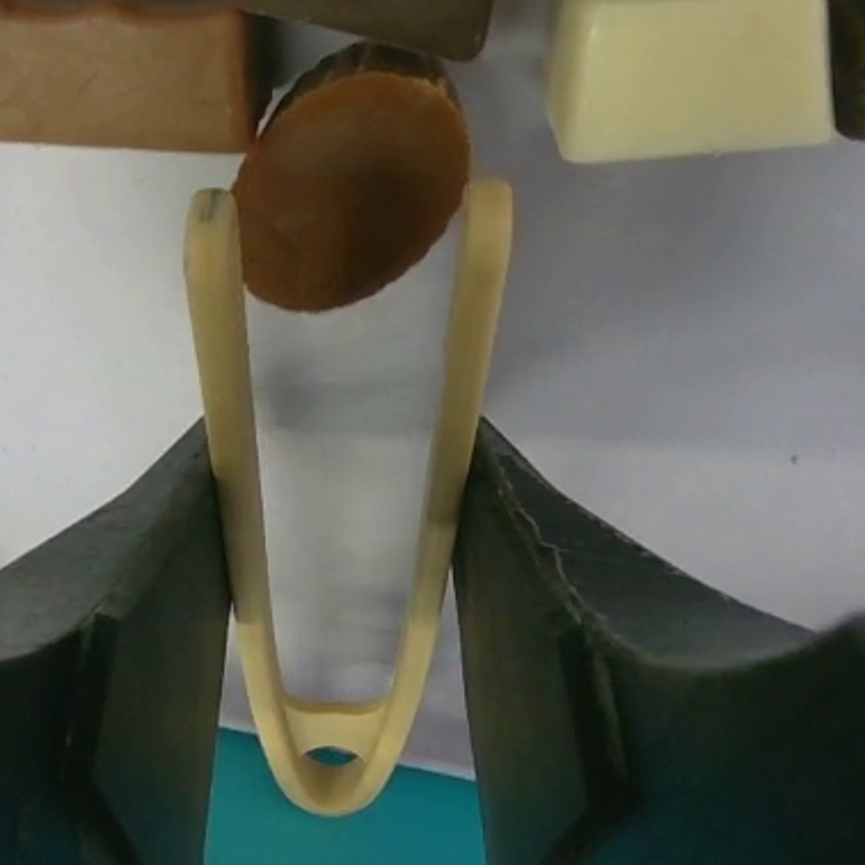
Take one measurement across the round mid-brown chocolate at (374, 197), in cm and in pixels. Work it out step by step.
Real size ~ 2.3 cm
Edge pixels: (267, 128), (438, 238)
Apparent size = sqrt((438 - 267)**2 + (238 - 128)**2) = 203 px
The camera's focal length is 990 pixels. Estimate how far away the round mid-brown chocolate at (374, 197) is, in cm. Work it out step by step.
Depth = focal length * real size / apparent size = 990 * 2.3 / 203 = 11.2 cm
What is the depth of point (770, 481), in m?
0.161
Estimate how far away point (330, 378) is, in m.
0.153
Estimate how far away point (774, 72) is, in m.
0.095
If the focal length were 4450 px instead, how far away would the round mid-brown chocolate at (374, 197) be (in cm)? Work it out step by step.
Depth = focal length * real size / apparent size = 4450 * 2.3 / 203 = 50.4 cm
